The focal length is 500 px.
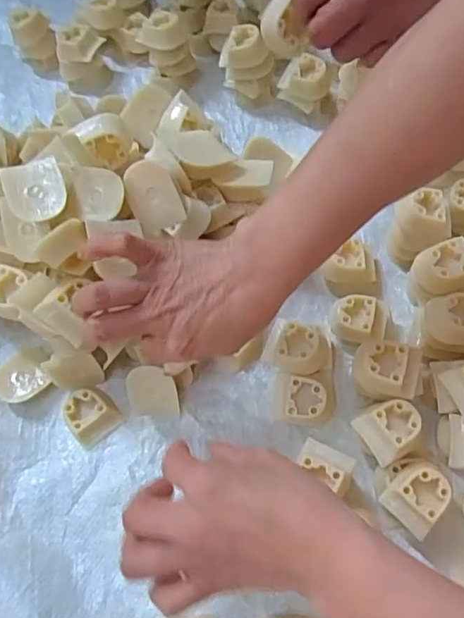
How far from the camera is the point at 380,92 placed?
0.258m

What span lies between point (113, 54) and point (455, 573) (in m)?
0.594

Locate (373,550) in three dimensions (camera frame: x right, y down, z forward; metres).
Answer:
(0.066, 0.112, 0.218)

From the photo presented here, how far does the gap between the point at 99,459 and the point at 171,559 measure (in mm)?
153

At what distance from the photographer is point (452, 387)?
33.7 cm

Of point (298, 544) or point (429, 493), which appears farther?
point (429, 493)

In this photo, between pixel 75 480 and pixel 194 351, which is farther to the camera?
pixel 75 480

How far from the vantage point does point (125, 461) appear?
38.6 centimetres

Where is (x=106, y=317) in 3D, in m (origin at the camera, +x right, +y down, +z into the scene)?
(-0.077, 0.006, 0.316)

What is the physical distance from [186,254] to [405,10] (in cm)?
22.3

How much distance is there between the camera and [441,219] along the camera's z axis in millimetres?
387

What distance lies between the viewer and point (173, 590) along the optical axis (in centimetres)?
25.5

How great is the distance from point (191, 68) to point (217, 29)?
45 millimetres

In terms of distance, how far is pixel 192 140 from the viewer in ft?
1.295

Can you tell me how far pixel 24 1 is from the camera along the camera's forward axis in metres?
0.629

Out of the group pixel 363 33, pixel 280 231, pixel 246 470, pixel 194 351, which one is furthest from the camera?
pixel 363 33

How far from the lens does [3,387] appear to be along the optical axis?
1.336 feet

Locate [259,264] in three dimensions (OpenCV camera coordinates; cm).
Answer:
(1.7, -2.6, 30.2)

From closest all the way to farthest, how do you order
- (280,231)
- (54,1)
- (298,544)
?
(298,544) → (280,231) → (54,1)

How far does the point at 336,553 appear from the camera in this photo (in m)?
0.220

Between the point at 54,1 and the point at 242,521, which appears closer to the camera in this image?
the point at 242,521

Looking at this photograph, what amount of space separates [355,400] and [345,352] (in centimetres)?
4.2

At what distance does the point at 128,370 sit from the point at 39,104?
324mm
